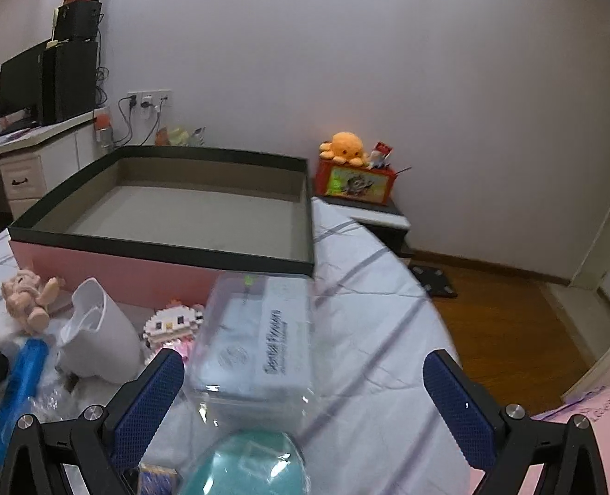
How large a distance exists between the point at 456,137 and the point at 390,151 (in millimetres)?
396

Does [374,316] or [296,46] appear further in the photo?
[296,46]

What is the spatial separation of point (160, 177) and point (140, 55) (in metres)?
1.150

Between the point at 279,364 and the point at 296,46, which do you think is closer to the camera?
the point at 279,364

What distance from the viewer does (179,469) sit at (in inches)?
4.05

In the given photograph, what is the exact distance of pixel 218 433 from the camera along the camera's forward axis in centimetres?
12.7

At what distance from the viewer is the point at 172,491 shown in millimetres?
86

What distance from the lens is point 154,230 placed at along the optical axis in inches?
10.69

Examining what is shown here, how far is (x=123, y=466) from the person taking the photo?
48 mm

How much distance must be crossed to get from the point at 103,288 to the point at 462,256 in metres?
1.949

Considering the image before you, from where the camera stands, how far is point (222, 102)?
114.7cm

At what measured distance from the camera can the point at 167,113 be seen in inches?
44.68

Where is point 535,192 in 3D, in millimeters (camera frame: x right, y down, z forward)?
(1547, -413, 1441)

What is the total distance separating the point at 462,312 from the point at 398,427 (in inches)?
57.26

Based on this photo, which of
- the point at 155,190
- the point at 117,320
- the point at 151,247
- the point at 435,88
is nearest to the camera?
the point at 117,320

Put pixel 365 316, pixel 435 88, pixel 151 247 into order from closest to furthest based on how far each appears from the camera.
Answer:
pixel 151 247
pixel 365 316
pixel 435 88

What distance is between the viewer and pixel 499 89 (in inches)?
43.33

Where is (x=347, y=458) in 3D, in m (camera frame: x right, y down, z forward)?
(0.024, 0.115, 0.125)

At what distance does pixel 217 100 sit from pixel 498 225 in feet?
5.904

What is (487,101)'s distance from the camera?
3.768 feet

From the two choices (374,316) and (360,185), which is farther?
(360,185)

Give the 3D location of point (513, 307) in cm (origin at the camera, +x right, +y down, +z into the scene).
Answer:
(136.7, 35.9, 147.7)
